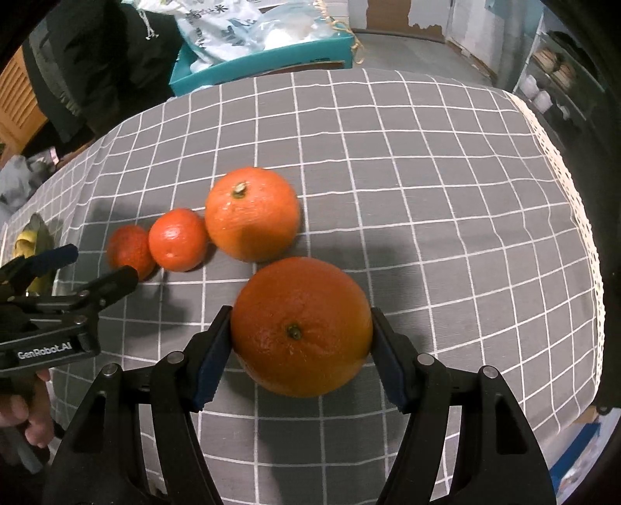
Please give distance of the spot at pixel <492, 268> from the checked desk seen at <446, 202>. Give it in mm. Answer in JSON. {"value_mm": 67}
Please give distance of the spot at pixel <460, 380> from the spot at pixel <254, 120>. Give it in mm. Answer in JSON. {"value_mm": 255}
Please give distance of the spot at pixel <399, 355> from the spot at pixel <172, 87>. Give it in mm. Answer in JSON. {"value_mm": 495}
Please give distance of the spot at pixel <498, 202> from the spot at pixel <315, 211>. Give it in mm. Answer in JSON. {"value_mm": 170}
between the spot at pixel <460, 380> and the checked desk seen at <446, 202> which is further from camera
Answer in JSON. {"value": "checked desk seen at <446, 202>"}
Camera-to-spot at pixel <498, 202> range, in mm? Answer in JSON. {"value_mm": 158}
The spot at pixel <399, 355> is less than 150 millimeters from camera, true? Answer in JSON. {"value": true}
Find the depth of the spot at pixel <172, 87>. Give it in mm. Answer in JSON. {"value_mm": 315}
